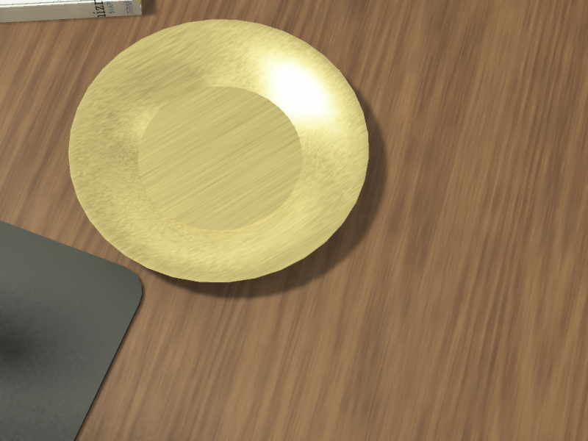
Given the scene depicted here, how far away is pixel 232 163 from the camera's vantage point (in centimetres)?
56.7

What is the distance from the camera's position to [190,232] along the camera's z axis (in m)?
0.549

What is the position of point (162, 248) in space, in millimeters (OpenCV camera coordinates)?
(-61, 13, 538)

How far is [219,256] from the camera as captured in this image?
0.537m

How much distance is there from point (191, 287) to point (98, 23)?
15.6 centimetres

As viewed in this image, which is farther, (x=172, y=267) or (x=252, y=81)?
(x=252, y=81)

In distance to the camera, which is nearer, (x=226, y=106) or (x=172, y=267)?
(x=172, y=267)

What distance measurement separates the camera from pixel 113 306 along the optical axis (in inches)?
21.12

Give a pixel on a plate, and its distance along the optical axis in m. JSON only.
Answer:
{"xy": [218, 151], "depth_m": 0.570}

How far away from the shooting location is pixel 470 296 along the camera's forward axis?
21.43 inches

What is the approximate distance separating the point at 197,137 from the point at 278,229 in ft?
0.216

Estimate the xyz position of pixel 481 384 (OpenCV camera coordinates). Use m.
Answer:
(0.084, 0.074, 0.526)

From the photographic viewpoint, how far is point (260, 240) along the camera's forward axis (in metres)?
0.543

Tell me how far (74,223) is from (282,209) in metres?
0.099

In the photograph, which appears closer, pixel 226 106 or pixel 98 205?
pixel 98 205

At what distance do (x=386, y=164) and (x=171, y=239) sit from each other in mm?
113

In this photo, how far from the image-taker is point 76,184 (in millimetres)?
547

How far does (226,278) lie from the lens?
0.528m
